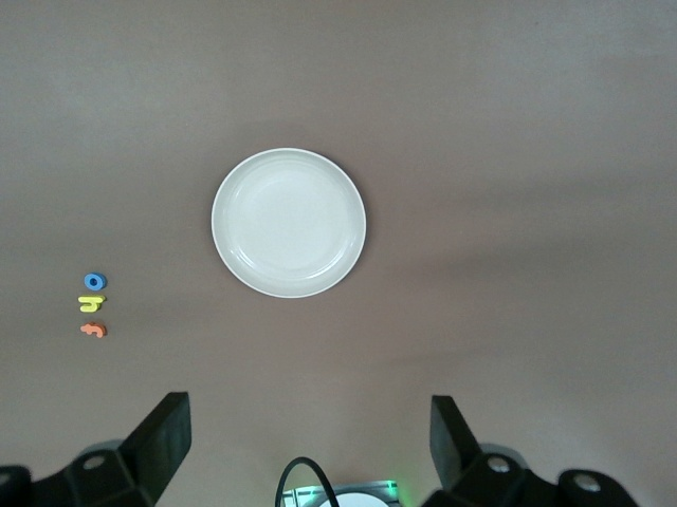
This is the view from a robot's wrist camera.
<question>How far off is the spot at 15,294 from whoever took this picture? Measure in cm. Tell me briefly.</question>
<answer>The depth of the spot at 15,294 is 57.6 centimeters.</answer>
<question>The spot at 513,94 closer than the spot at 374,313?</question>
<answer>Yes.</answer>
<question>How far are the spot at 183,240 and the spot at 15,294 from each other? Measure in cm. Answer in a sentence.</question>
<answer>From the spot at 183,240 to the spot at 15,294 it is 26.1 centimeters.</answer>
<question>So how far away from us is the spot at 183,240 in this picture? Measure in cm. Answer in a sentence.</question>
<answer>The camera's distance to the spot at 183,240 comes out to 55.6 centimeters.</answer>
<question>Would you say the spot at 591,40 sits under 100 centimeters away from the camera?</question>
<answer>Yes.</answer>
<question>how about the spot at 359,189, is it farther than 20 centimeters from the camera</question>
<answer>Yes.</answer>
<question>Taking depth into account, what's the distance between the spot at 513,94 and the spot at 591,40? Measure in cm. Answer in a sentence.</question>
<answer>Taking depth into account, the spot at 513,94 and the spot at 591,40 are 10.7 centimeters apart.</answer>
